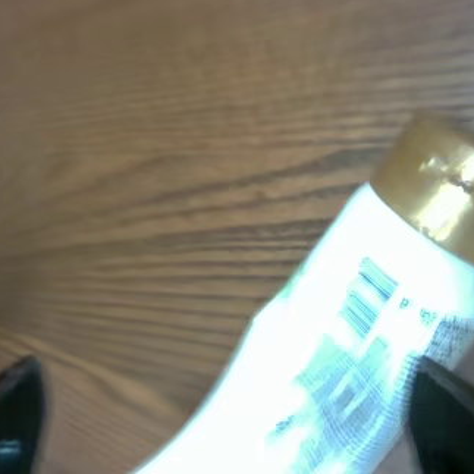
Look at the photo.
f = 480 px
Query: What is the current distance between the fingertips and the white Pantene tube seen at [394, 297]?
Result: 60 millimetres, roughly.
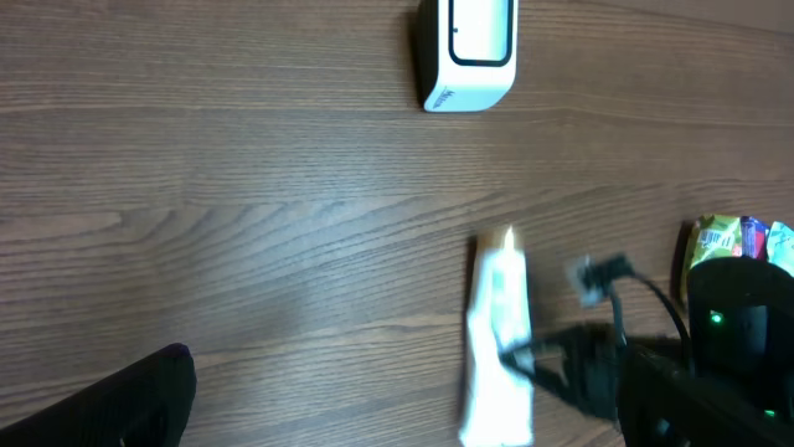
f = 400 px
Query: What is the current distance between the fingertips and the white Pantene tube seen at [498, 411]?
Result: 355 millimetres, roughly.
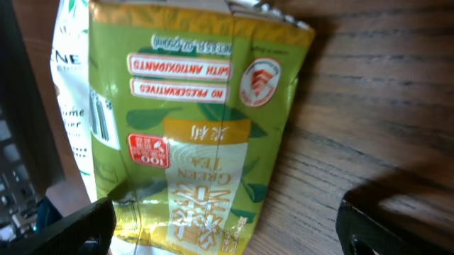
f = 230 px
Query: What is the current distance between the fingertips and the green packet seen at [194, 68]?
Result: 58 millimetres, roughly.
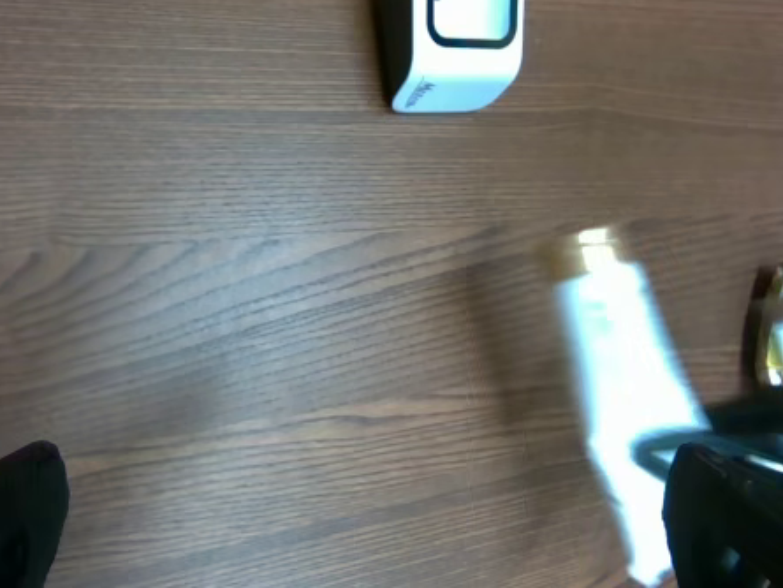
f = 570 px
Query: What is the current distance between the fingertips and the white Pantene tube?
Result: 280 millimetres, roughly.
